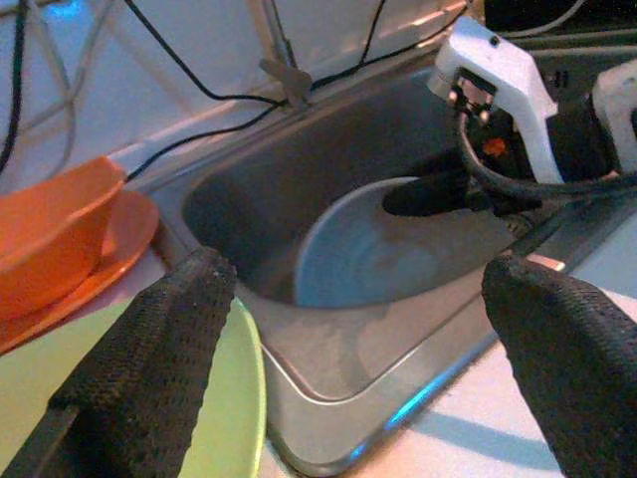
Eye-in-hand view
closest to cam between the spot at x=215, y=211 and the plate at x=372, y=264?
The plate at x=372, y=264 is nearer.
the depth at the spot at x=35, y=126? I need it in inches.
17 in.
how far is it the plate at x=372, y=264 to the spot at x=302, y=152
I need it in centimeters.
It's about 25 cm.
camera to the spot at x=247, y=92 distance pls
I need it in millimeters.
The spot at x=247, y=92 sits about 564 mm away.
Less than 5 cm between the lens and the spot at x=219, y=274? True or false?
False
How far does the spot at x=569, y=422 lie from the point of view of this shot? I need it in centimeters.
Roughly 7 cm.
